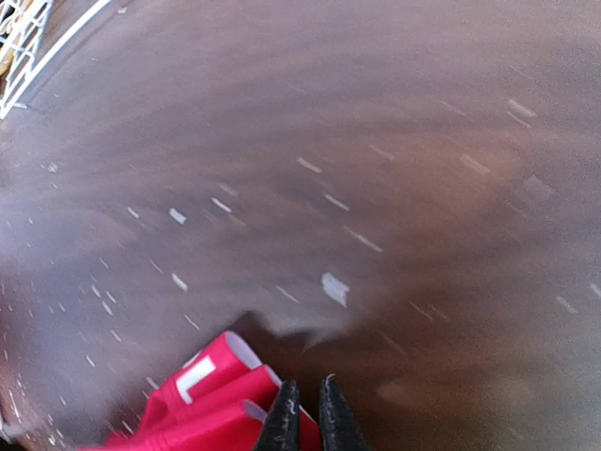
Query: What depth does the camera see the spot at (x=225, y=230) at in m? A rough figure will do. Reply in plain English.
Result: Close to 0.11 metres.
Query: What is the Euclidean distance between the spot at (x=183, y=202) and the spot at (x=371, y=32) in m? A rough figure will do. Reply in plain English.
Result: They're about 0.09 metres apart.
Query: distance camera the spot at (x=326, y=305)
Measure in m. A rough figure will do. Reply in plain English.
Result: Roughly 0.10 metres.
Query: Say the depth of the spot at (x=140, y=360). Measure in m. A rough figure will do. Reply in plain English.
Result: That's 0.12 metres.
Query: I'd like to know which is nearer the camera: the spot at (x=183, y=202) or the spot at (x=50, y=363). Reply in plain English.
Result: Closer: the spot at (x=183, y=202)
